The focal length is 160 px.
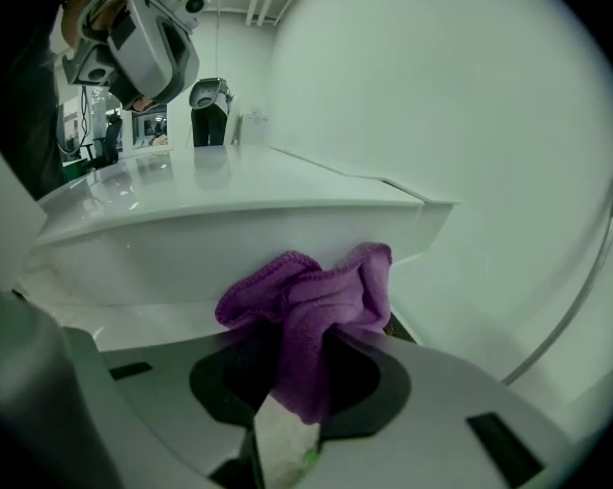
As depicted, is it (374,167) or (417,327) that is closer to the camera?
(417,327)

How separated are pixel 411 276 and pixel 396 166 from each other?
37.0 cm

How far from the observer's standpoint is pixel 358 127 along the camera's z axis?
0.582 m

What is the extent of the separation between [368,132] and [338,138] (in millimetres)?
209

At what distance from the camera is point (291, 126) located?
1.178m

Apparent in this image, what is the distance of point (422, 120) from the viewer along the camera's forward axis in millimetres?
336

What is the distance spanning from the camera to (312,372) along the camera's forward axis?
8.3 centimetres

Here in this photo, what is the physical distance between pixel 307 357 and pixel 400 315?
572 mm

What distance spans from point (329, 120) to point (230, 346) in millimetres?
1023

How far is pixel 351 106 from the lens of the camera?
1.912 feet

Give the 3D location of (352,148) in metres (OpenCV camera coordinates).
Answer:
(0.212, -0.440, 0.640)

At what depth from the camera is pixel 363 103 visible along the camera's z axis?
1.697 feet

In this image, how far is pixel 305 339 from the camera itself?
8.8cm

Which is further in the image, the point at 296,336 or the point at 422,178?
the point at 422,178

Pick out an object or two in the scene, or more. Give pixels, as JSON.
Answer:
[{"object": "bunched purple cloth", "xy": [313, 303]}]

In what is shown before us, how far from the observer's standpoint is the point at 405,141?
1.352 feet

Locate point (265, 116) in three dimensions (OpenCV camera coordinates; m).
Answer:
(-0.282, -0.893, 0.885)
